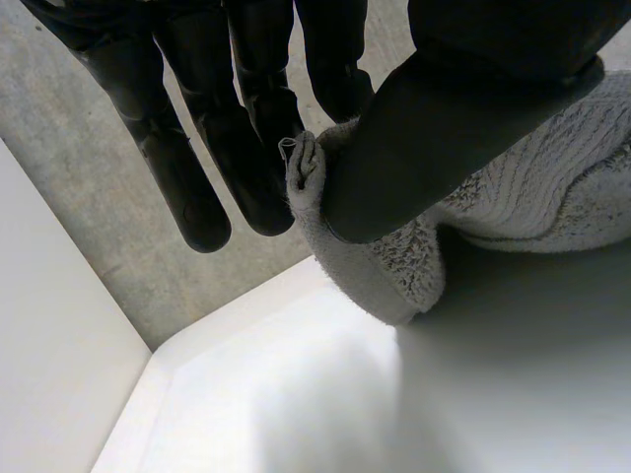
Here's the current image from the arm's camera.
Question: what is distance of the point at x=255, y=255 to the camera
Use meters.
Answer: Close to 0.629 m.

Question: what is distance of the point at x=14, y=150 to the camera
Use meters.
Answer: Close to 0.545 m.

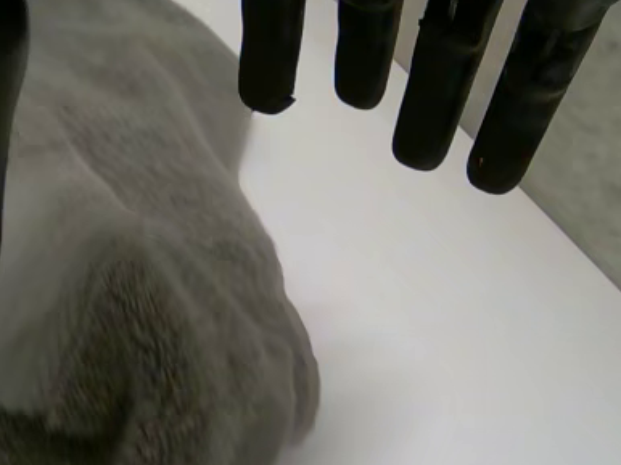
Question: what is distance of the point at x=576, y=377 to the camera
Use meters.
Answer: Close to 0.521 m.

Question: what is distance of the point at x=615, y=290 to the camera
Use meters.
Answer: Close to 0.639 m.

